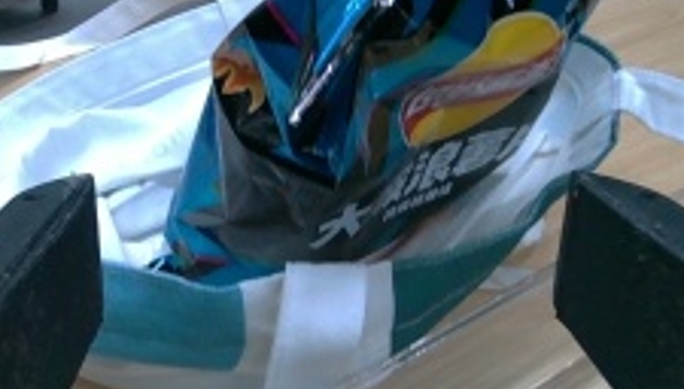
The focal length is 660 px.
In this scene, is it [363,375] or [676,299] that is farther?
[363,375]

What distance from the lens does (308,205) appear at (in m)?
0.20

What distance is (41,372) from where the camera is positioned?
75 mm

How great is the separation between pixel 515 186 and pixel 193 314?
145 mm

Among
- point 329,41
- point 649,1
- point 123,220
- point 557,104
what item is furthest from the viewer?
point 649,1

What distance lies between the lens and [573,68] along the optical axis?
308 millimetres

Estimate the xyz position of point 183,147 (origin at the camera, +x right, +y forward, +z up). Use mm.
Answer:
(-87, 353, 26)

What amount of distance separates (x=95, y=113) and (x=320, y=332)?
0.22 m

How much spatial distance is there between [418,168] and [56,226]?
0.17 metres

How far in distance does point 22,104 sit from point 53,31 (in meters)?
1.51

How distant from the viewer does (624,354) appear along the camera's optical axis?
0.302 ft

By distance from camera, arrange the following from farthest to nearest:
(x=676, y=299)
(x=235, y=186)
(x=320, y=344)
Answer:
1. (x=235, y=186)
2. (x=320, y=344)
3. (x=676, y=299)

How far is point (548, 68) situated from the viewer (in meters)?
0.22

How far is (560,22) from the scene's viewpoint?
207mm

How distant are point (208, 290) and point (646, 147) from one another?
343 millimetres

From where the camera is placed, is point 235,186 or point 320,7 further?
point 235,186

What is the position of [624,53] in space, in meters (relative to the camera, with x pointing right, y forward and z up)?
(0.213, 0.529, 0.108)

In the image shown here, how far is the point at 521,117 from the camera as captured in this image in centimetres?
24.7

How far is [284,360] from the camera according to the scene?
0.18m

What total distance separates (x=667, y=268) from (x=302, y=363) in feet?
0.39

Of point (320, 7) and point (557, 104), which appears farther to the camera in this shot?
point (557, 104)

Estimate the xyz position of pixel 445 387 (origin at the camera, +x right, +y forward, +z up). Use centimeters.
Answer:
(4.3, 29.0, -8.2)

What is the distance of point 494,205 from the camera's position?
267 millimetres
